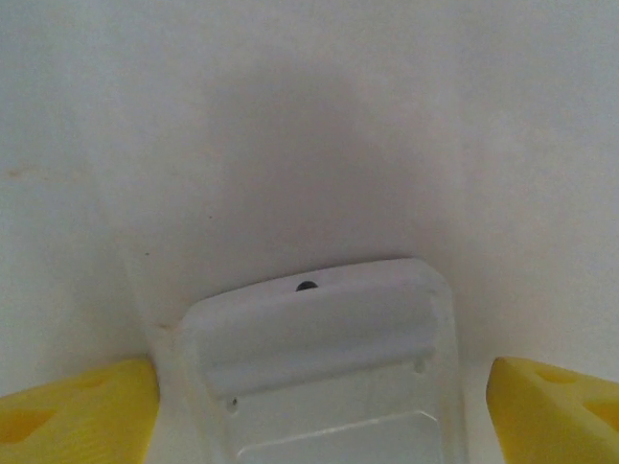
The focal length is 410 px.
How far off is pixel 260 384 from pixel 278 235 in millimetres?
29

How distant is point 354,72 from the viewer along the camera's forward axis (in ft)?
0.261

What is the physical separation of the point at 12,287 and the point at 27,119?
3.5cm

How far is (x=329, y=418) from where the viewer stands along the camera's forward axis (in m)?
0.081

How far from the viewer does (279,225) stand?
8.7cm

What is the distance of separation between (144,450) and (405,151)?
0.086 metres

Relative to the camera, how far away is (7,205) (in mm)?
82

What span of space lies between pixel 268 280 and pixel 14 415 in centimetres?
5.1

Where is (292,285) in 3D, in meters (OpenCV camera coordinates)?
(-0.003, 0.011, 0.083)

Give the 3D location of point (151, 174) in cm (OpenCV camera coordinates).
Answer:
(-3.2, -1.2, 8.2)

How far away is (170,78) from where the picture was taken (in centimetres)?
7.8

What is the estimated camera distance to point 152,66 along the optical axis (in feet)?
0.252

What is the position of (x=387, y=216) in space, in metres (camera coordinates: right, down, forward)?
(0.017, -0.003, 0.088)

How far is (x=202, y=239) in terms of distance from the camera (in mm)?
86

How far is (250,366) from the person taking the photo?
0.078 meters

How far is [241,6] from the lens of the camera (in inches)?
2.96

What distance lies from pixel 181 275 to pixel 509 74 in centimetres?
7.9

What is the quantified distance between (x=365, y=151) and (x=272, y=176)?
0.020 metres
